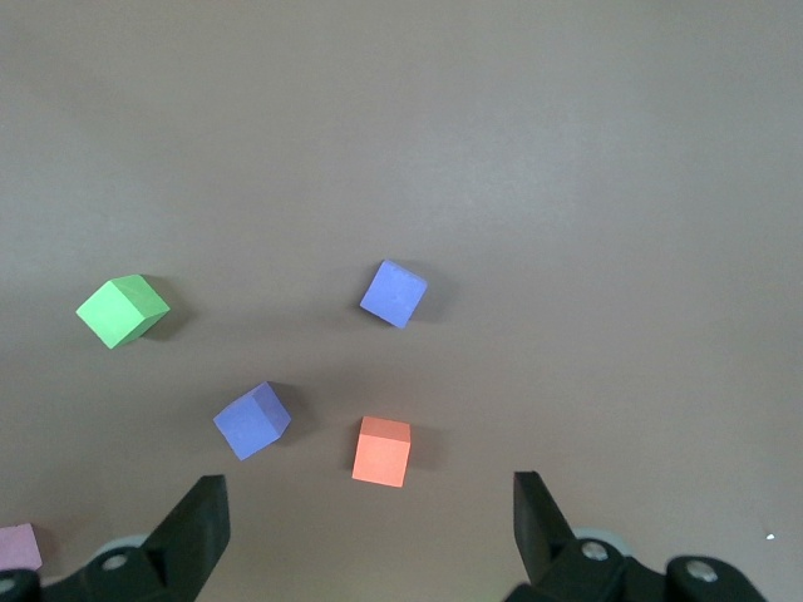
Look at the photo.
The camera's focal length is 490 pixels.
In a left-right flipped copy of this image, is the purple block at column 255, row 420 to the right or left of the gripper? right
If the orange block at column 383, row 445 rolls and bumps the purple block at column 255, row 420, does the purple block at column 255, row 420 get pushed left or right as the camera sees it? left
